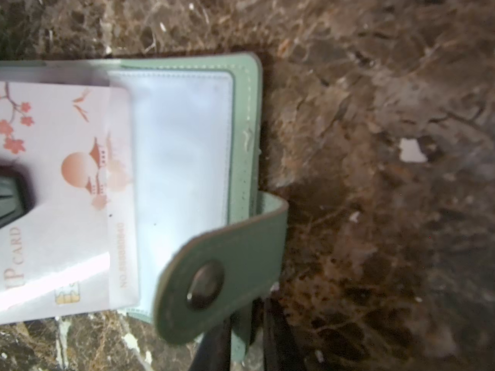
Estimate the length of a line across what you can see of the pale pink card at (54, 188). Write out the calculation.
Real size ≈ 9.7 cm
Edges: (40, 83), (71, 313)
Size in pixels = √((71 - 40)² + (313 - 83)²) = 232 px
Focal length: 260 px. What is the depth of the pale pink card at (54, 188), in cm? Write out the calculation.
Distance from the camera = focal length · real size / size in pixels = 260 · 9.7 / 232 = 10.9 cm
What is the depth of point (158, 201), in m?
0.098
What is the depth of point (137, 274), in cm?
10.6
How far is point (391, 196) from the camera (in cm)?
7.7
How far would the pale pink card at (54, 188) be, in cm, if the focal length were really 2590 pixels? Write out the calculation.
Distance from the camera = focal length · real size / size in pixels = 2590 · 9.7 / 232 = 108.3 cm
